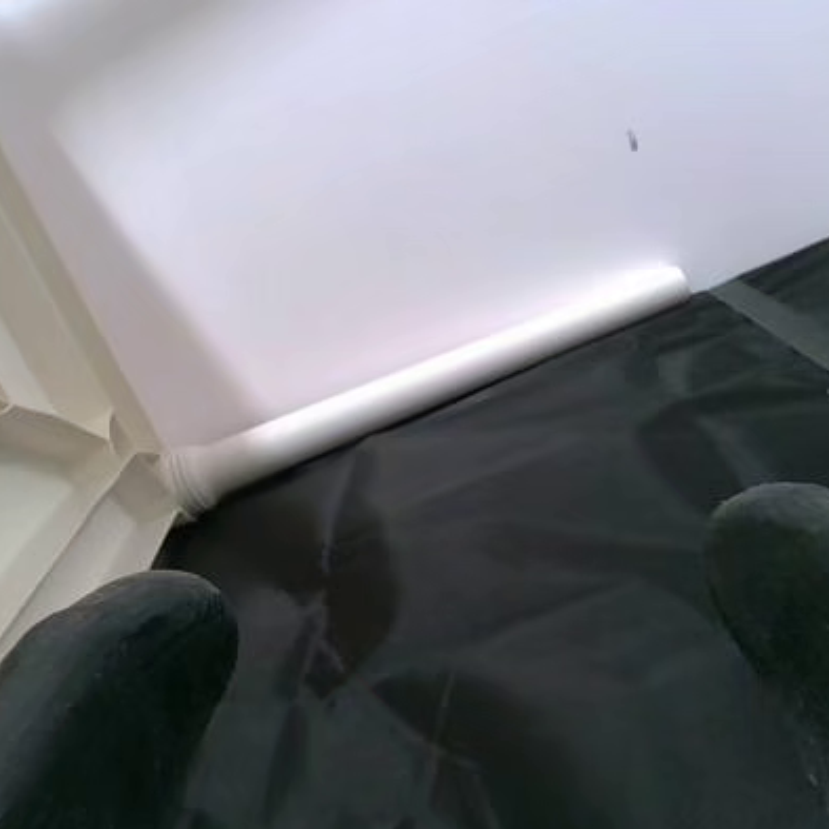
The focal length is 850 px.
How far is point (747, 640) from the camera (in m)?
0.092
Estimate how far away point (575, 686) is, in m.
0.257
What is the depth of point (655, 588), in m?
0.292
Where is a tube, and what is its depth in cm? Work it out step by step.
Pixel: (205, 474)
Edges: (174, 489), (676, 267)
Span in the image = sqrt((676 - 174)^2 + (489 - 267)^2) = 549 px
Physical span ≈ 37.7 cm
Depth = focal length * physical span / span in the image = 850 * 37.7 / 549 = 58.4 cm
